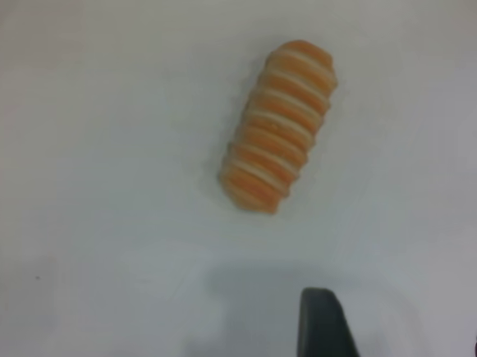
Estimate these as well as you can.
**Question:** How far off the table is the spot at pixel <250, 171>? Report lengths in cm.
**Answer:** Its height is 4.2 centimetres.

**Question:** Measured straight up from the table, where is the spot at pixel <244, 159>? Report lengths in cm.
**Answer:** It's 3.9 centimetres up.

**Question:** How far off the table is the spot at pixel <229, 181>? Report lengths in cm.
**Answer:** Its height is 3.4 centimetres.

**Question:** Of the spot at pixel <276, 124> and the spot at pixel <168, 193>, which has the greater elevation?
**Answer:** It's the spot at pixel <276, 124>.

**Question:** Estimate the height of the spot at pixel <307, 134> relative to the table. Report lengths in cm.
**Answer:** Its height is 3.7 centimetres.

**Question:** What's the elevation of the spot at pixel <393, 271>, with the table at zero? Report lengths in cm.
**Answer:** Its height is 0.0 centimetres.

